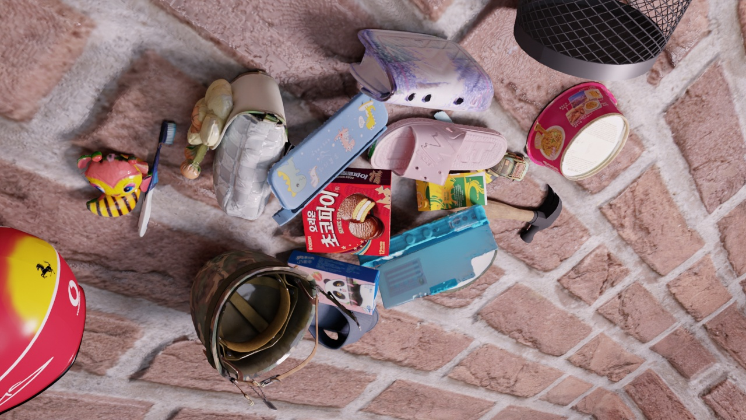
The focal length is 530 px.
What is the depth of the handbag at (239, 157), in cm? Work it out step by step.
Endpoints: (251, 71), (251, 220)
Actual size ~ 18.5 cm
Size in the image = 220 - 71 = 149 px
Depth = focal length * actual size / size in the image = 530 * 18.5 / 149 = 65.8 cm
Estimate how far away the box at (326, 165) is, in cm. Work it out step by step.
Endpoints: (273, 216), (386, 109)
Actual size ~ 20.5 cm
Size in the image = sqrt((386 - 273)**2 + (216 - 109)**2) = 156 px
Depth = focal length * actual size / size in the image = 530 * 20.5 / 156 = 69.6 cm
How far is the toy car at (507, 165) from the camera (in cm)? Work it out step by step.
Endpoints: (485, 169), (527, 169)
Actual size ~ 7.5 cm
Size in the image = 527 - 485 = 42 px
Depth = focal length * actual size / size in the image = 530 * 7.5 / 42 = 94.6 cm
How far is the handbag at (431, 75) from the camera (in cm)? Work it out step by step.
Endpoints: (350, 66), (491, 81)
Actual size ~ 18.3 cm
Size in the image = sqrt((491 - 350)**2 + (81 - 66)**2) = 142 px
Depth = focal length * actual size / size in the image = 530 * 18.3 / 142 = 68.3 cm
